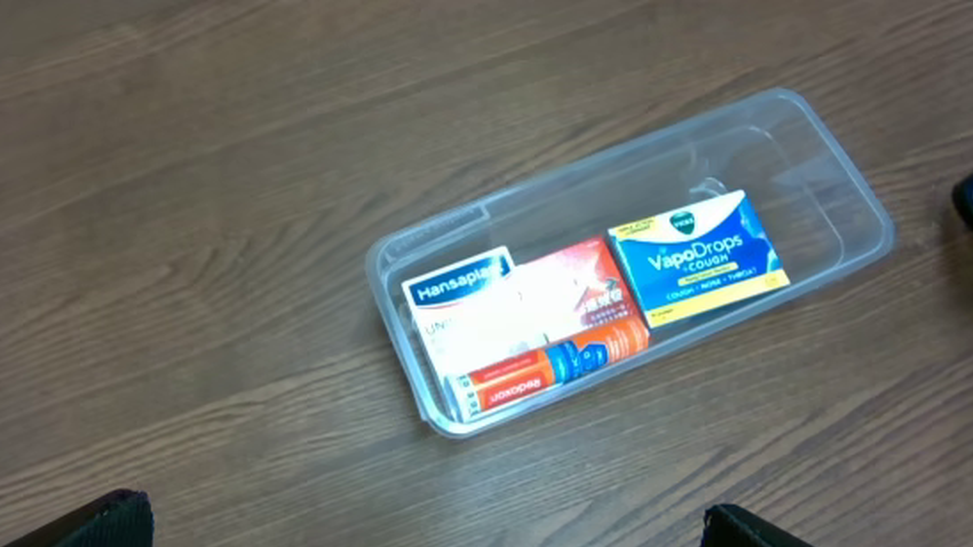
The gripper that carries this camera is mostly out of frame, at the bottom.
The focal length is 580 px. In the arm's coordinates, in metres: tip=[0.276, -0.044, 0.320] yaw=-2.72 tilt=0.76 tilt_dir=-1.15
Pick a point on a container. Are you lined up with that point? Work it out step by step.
Container: pixel (759, 148)
Spot straight below the gripper: (422, 506)
Gap right in the picture ~ 0.251 m
Gap up in the picture ~ 0.256 m
Picture right, in the arm's axes = (cos(yaw), sin(yaw)) = (cos(-2.72), sin(-2.72)) = (-0.912, -0.409)
Picture up, in the arm's axes = (-sin(yaw), cos(yaw)) = (0.409, -0.912)
Move = gap right * picture right + gap up * picture up = 0.251 * (-0.912, -0.409) + 0.256 * (0.409, -0.912) = (-0.124, -0.336) m
Target = tip + move = (0.276, -0.044) + (-0.124, -0.336) = (0.152, -0.380) m
Distance to move = sqrt((-0.124)**2 + (-0.336)**2) = 0.358 m
Lined up (within 0.02 m)? 0.358 >= 0.02, so no
